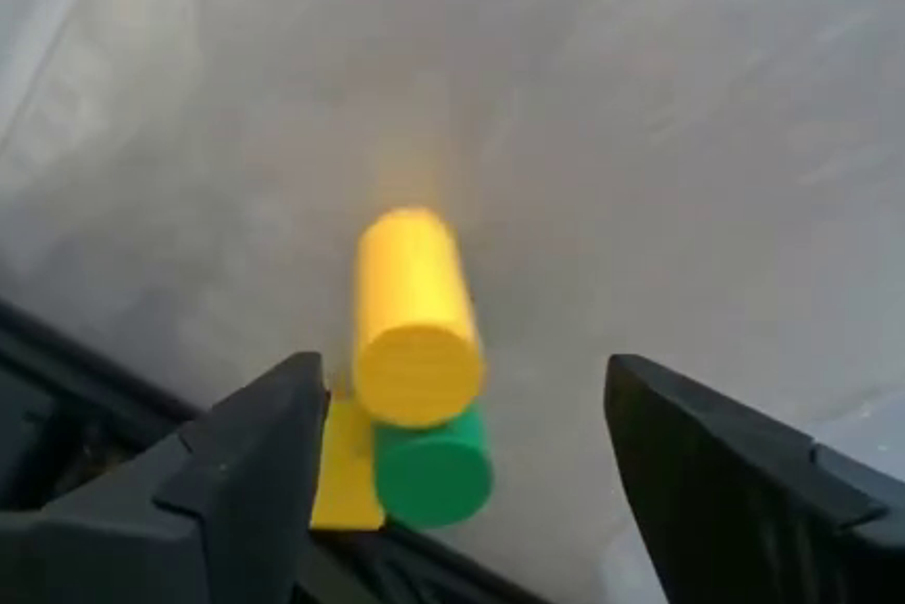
the yellow cylinder depth value:
15.2 cm
breadth of the yellow cylinder:
2.8 cm
the yellow cylinder at pixel (417, 342) ↔ the yellow block at pixel (348, 511) distance:
9.2 cm
